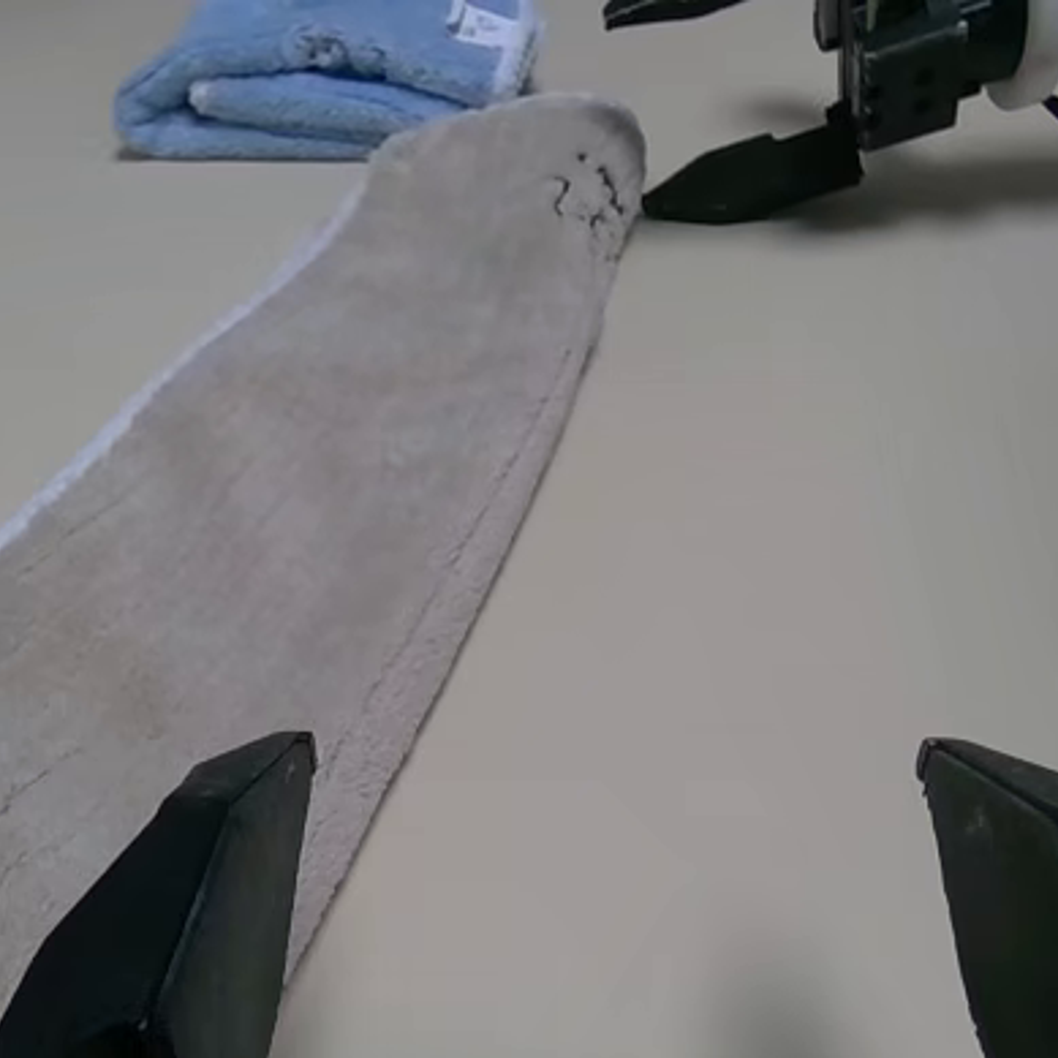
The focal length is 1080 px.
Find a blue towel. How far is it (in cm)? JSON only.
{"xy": [325, 72], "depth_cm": 46.5}
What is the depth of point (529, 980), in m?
0.182
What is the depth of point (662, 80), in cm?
50.3
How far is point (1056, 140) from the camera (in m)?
0.434
